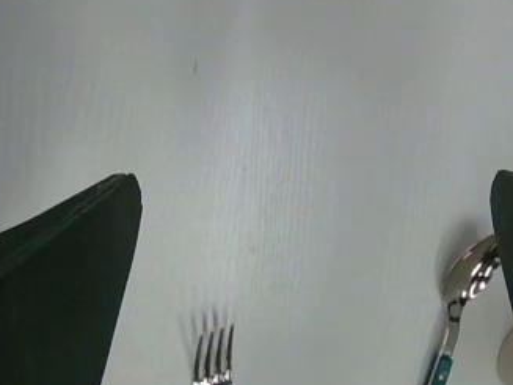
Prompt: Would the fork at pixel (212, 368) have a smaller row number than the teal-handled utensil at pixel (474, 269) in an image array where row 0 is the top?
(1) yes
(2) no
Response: 2

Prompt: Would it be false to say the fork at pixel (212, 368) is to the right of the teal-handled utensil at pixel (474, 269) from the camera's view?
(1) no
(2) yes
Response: 2

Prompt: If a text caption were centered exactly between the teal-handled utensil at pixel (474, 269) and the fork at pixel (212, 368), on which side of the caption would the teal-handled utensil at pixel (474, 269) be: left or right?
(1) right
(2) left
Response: 1

